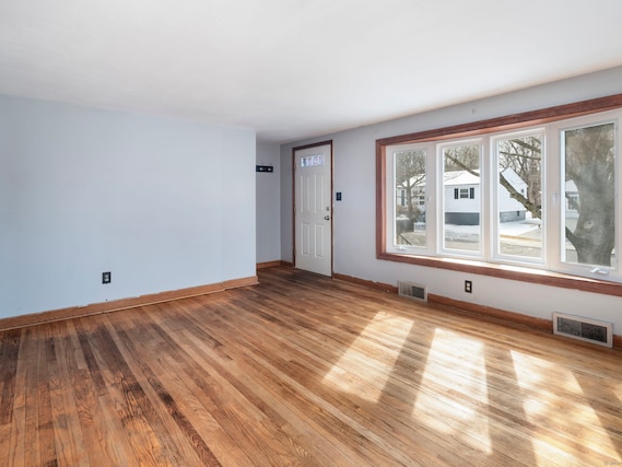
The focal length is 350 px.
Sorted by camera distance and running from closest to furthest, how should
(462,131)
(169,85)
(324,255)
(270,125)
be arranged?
1. (169,85)
2. (462,131)
3. (270,125)
4. (324,255)

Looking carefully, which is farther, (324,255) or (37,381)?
(324,255)

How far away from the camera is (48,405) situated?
84.3 inches

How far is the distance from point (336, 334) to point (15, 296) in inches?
128

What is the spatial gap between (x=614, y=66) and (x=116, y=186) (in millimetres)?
4962

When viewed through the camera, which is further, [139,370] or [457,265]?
[457,265]

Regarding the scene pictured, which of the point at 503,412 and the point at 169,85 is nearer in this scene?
the point at 503,412

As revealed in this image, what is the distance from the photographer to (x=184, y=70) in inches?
111

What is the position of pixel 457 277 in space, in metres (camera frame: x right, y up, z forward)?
(1.68, -0.50, 4.00)

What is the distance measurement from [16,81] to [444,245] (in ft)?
15.3

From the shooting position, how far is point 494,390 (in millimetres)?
2273

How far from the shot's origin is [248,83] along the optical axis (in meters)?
3.14

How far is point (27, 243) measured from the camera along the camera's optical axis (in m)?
3.59

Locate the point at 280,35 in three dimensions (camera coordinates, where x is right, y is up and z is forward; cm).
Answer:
(-20, 127, 225)

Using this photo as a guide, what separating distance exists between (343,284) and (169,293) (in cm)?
240

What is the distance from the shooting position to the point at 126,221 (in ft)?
13.7

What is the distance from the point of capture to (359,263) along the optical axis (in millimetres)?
5190

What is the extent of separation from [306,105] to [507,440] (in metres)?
3.38

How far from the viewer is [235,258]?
16.9ft

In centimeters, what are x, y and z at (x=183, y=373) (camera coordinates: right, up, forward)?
(-93, -101, 254)

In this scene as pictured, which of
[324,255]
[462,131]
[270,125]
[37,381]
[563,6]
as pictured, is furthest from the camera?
[324,255]

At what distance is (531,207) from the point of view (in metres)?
3.54

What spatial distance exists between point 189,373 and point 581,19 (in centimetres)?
342
